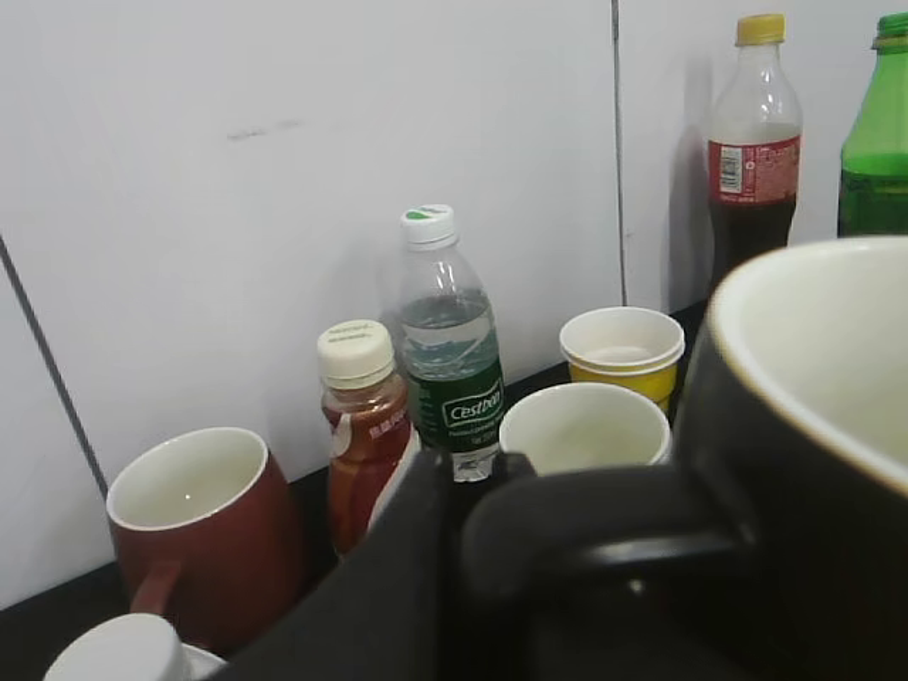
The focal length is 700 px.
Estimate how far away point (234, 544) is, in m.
0.320
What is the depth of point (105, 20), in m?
0.336
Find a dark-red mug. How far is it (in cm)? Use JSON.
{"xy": [200, 532], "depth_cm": 31.1}
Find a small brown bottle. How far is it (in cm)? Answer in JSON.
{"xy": [365, 427], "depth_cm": 28.5}
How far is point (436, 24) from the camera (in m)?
0.417
